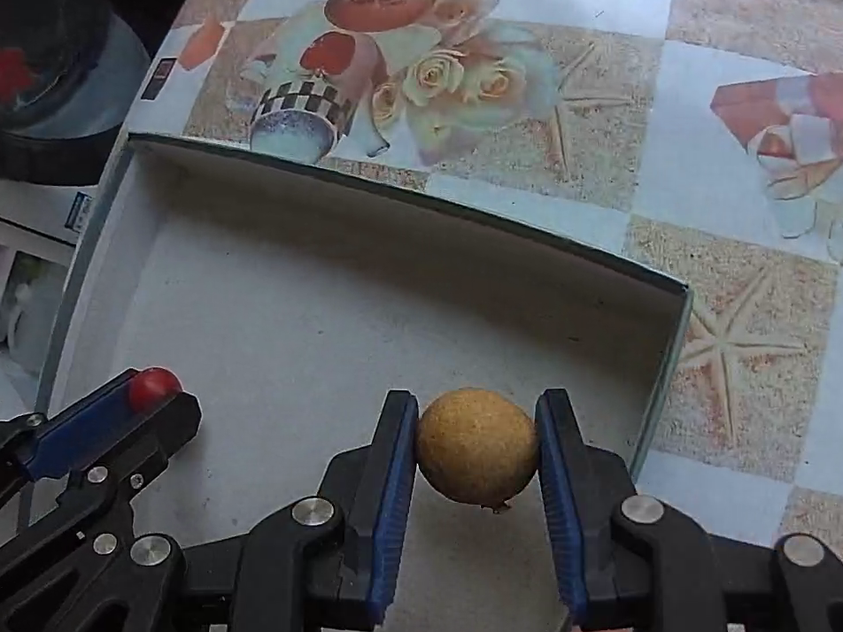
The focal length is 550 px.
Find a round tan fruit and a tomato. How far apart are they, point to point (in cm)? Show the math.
Round tan fruit: at (479, 448), depth ≈ 10.2 cm
Tomato: at (155, 384), depth ≈ 16.2 cm
Offset in the image plane ≈ 11.1 cm
Depth offset = 16.2 − 10.2 = 6.0 cm
Straight-line distance = √(offset in the image plane² + depth offset²) = √(11.1² + 6.0²) = 12.6 cm
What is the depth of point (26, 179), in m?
0.618
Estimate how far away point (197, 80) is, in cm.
22.7
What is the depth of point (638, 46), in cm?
16.5
